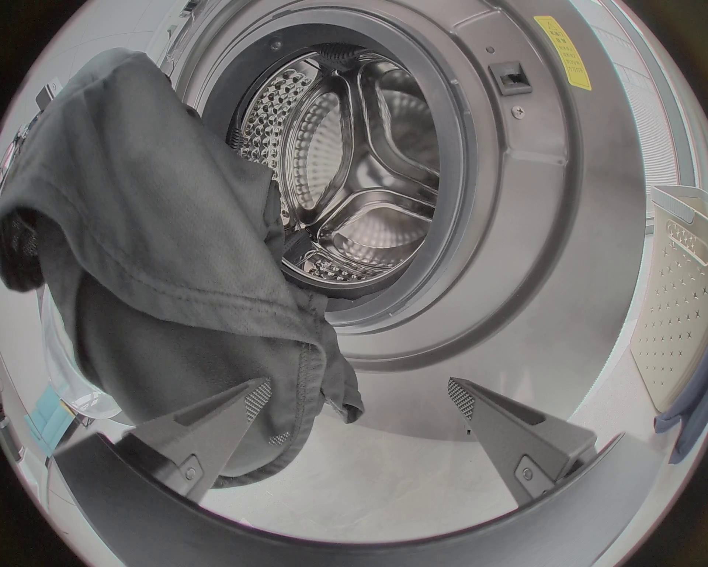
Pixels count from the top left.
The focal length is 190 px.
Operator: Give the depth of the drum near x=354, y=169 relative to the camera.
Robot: about 0.380 m
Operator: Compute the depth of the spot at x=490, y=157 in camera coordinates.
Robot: about 0.085 m
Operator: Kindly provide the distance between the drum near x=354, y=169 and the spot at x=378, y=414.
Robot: about 0.486 m
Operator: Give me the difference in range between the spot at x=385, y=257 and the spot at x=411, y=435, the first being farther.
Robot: about 0.155 m
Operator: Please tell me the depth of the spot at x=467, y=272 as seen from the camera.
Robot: about 0.126 m
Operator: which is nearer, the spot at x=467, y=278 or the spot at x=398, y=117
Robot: the spot at x=467, y=278
